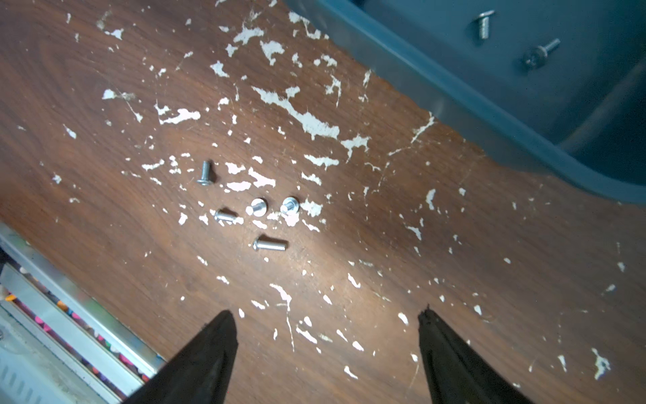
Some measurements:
What's the approach-axis offset to the screw @ (535, 58) from the fingertips (cm)? A rough figure will do. Return JSON. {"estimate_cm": 8}
In the wrist view, how should the gripper be shifted to sit in line with the screw @ (535, 58) (cm)? A rough figure will do. Return JSON. Positive means right and down. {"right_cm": 12, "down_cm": -10}
